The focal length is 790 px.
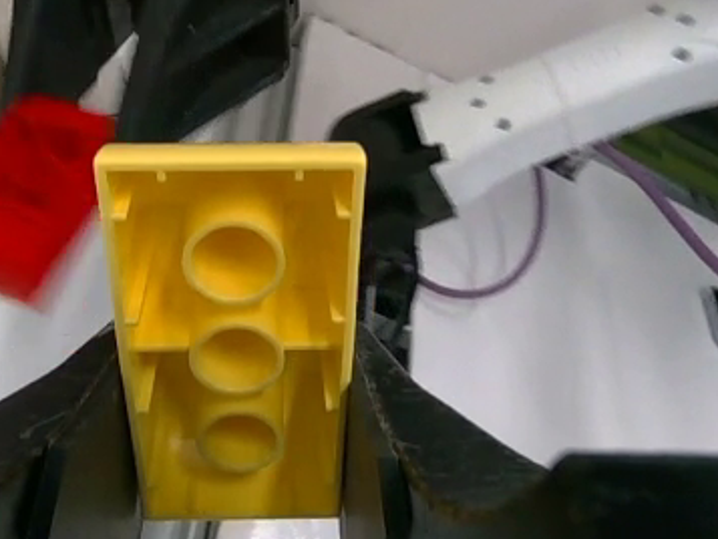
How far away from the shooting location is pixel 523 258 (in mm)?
741

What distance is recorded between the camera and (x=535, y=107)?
468mm

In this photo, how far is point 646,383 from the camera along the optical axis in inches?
28.97

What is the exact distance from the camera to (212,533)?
452 millimetres

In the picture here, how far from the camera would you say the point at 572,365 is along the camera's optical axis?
697 mm

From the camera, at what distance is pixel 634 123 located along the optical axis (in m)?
0.47

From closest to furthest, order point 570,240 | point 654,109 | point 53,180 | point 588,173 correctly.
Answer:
1. point 53,180
2. point 654,109
3. point 570,240
4. point 588,173

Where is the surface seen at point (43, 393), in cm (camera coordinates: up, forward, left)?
(-1.6, 9.8, 4.0)

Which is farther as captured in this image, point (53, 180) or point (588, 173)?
point (588, 173)

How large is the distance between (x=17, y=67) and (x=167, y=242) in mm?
137

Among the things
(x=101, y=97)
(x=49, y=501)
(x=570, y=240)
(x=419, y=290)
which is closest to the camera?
(x=49, y=501)

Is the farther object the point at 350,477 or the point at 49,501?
the point at 350,477

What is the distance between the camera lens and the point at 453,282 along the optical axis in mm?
673

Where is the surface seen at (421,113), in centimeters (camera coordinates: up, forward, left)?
(9.6, 49.0, -3.7)

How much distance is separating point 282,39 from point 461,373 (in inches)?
16.45

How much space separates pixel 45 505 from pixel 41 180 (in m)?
0.14

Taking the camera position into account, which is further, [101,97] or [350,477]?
[101,97]

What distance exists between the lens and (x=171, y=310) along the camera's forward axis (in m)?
0.11

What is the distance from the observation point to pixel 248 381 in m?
0.12

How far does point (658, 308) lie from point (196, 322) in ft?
2.52

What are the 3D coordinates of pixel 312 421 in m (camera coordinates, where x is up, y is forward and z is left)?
(-0.024, 0.124, 0.007)

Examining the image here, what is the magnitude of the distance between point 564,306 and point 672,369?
0.13 metres
